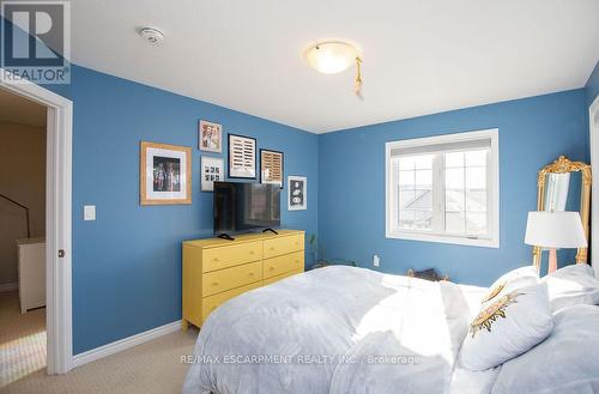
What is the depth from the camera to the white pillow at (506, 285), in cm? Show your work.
Opposite edges: (481, 302), (539, 274)
Physical size parallel to the image plane ≈ 36.7 cm
Size in the image = √((539 − 481)² + (302 − 274)²) = 64 px
Focal length ≈ 280 px
Distance = focal length × physical size ÷ size in the image = 280 × 36.7 ÷ 64 = 160.6 cm
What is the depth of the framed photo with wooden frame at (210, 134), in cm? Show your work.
Opposite edges: (210, 121), (210, 152)
Physical size parallel to the image plane ≈ 34.7 cm
Size in the image = 152 − 121 = 31 px
Distance = focal length × physical size ÷ size in the image = 280 × 34.7 ÷ 31 = 313.4 cm
